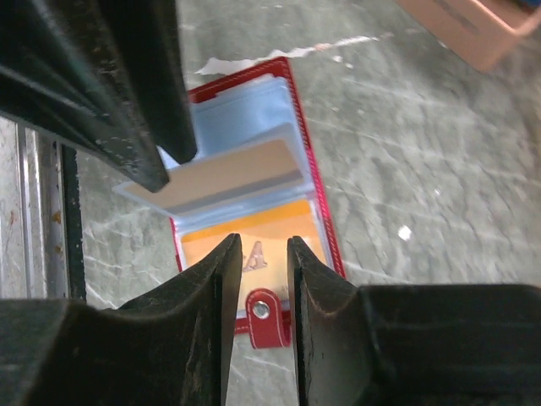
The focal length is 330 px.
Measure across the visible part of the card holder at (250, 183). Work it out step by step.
Real size ≈ 11.0 cm
Edge pixels: (179, 267), (314, 157)
Size in pixels = √((314 - 179)² + (267 - 157)²) = 174 px
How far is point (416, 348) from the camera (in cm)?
3.0
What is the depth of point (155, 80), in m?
0.134
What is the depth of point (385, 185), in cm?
19.4
